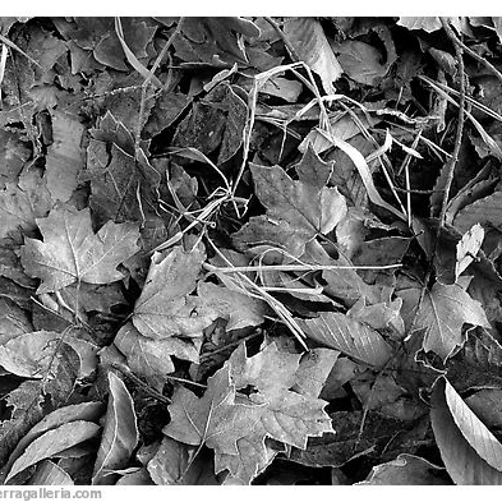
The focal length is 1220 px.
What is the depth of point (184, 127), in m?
1.161
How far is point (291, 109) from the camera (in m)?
1.164
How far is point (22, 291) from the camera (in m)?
1.131
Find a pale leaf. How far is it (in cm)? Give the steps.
Position in the image: (116, 432)
Endpoints: (109, 483), (123, 382)
Apparent size = √((123 - 109)² + (483 - 382)²) = 102 px
Real size ≈ 9.2 cm
Distance = focal length × real size / apparent size = 1220 × 9.2 / 102 = 110.0 cm
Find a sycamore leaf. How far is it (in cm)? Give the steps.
Position in the image: (272, 409)
Endpoints: (248, 483), (289, 353)
Apparent size = √((289 - 248)² + (483 - 353)²) = 136 px
Real size ≈ 12.3 cm
Distance = focal length × real size / apparent size = 1220 × 12.3 / 136 = 110.3 cm
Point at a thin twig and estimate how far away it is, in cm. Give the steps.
Position in the image: (459, 125)
Endpoints: (438, 230), (446, 21)
Apparent size = √((446 - 438)² + (230 - 21)²) = 209 px
Real size ≈ 19.8 cm
Distance = focal length × real size / apparent size = 1220 × 19.8 / 209 = 115.6 cm
